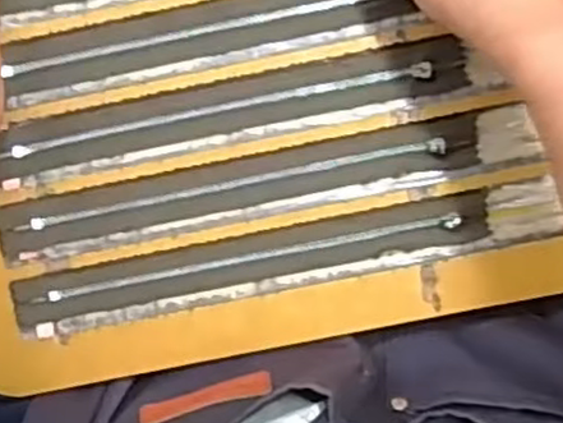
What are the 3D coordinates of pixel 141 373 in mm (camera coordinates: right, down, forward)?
(-75, 87, 457)

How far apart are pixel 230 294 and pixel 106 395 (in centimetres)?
8.6

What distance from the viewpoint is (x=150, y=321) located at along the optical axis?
459mm

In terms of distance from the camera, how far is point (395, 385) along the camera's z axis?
461mm

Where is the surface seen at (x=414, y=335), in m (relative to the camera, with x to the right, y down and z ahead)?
(0.074, 0.070, 0.491)

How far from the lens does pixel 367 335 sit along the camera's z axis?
0.484 meters

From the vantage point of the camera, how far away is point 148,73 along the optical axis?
1.504ft

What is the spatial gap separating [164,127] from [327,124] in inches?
3.40

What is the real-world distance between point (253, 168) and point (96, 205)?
0.086m

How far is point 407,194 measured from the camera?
1.542ft

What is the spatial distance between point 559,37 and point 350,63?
116 mm

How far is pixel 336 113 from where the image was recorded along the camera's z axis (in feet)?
1.534

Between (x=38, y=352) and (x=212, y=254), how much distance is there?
0.108 meters

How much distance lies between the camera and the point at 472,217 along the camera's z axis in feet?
1.563

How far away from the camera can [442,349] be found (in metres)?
0.478

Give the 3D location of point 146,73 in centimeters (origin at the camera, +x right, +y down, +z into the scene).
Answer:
(-7.1, -7.2, 45.8)

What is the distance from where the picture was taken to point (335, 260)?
1.553 feet

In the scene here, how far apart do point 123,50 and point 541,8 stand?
0.205 metres
